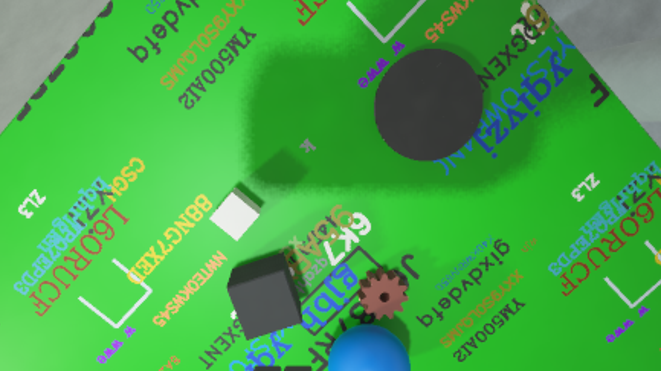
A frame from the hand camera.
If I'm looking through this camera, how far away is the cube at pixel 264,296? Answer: 321 mm
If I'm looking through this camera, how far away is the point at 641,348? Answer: 418 mm
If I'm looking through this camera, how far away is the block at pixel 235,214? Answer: 328 mm
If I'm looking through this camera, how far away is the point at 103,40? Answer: 324 mm
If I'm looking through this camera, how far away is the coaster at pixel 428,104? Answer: 357 mm
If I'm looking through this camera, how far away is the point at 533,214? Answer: 386 mm
